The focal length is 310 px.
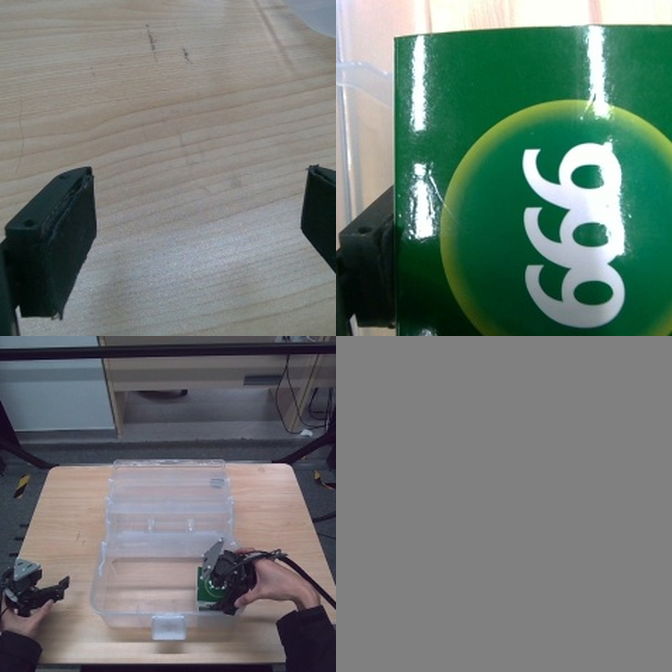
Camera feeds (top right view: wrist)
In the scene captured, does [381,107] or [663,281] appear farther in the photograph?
[381,107]

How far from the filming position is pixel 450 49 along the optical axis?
2.71 inches

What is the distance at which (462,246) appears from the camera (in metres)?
0.07

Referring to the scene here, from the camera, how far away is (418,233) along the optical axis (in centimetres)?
7.1

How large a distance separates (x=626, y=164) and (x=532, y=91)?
0.03 meters

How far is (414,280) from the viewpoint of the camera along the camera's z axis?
0.07 m

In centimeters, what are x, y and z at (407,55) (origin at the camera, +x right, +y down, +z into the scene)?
(-2.1, -2.5, 7.0)

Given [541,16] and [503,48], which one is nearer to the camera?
[503,48]

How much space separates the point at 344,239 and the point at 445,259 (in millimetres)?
22

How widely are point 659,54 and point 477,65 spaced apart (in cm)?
3.9

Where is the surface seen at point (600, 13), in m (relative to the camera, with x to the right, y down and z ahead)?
(0.057, -0.092, 0.177)

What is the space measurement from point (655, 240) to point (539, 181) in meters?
0.03

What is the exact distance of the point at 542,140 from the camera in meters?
0.07

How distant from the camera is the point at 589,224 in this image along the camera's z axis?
0.07 m

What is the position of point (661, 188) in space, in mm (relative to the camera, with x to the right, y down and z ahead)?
(34, 4, 63)

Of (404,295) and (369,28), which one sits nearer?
(404,295)

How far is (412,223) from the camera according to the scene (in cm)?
7.1

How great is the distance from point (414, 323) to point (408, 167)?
0.04 meters

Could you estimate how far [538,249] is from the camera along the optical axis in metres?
0.07

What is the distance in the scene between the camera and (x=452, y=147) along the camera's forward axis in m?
0.07
